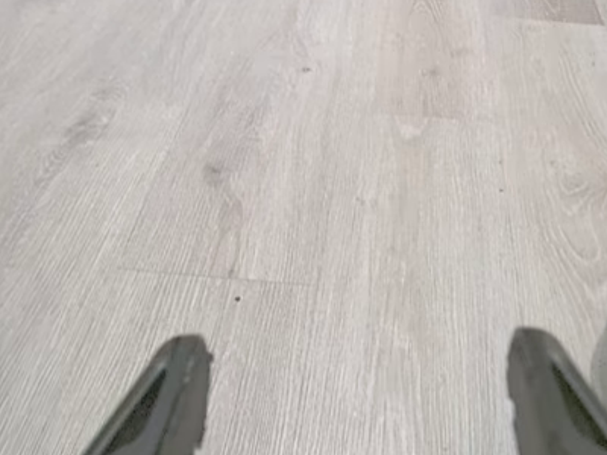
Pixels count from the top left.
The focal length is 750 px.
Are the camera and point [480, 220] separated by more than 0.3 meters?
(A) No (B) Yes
(B) Yes
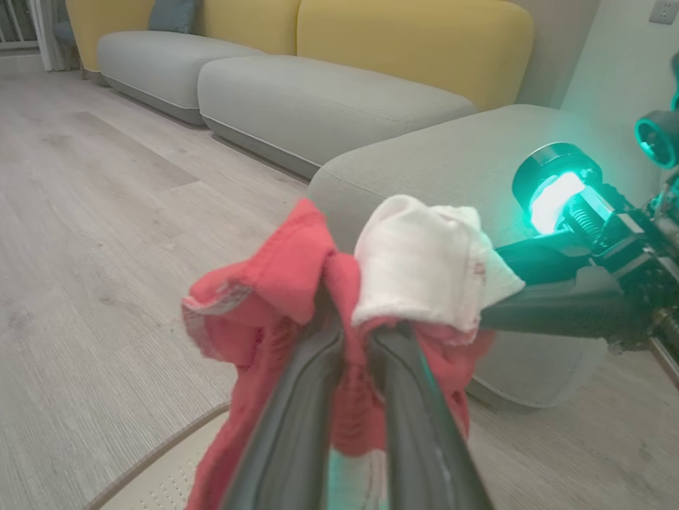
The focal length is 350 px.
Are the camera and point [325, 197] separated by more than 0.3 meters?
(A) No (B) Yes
(B) Yes
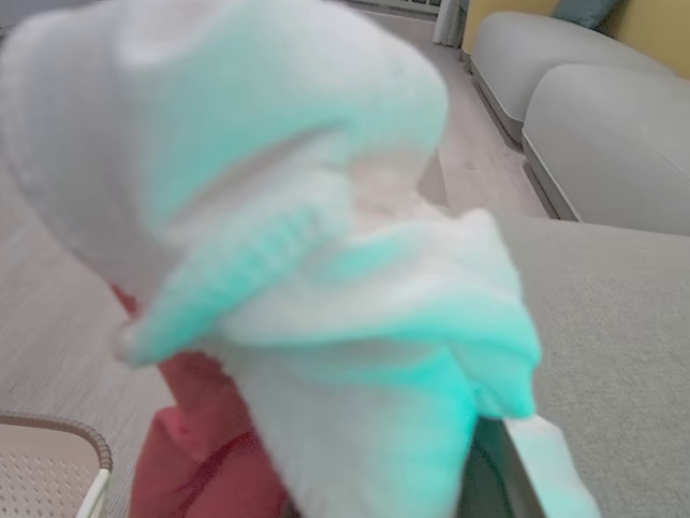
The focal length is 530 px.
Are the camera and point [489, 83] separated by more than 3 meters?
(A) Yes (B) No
(B) No
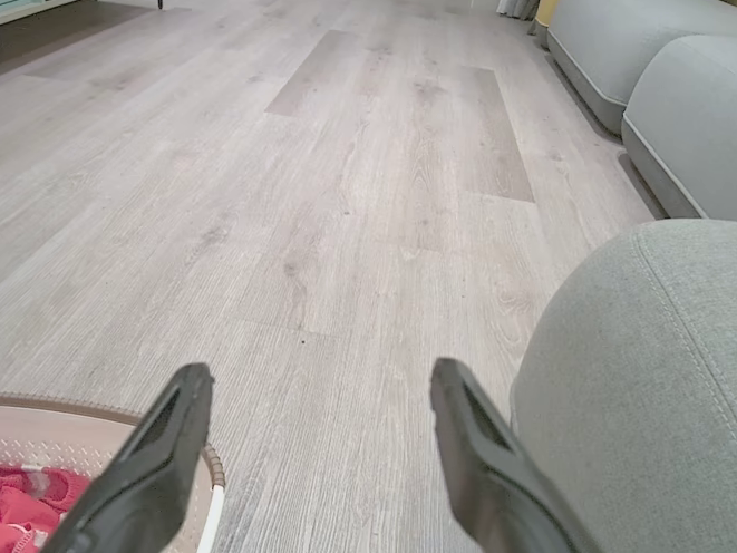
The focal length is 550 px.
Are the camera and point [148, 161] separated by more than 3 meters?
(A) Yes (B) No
(B) No
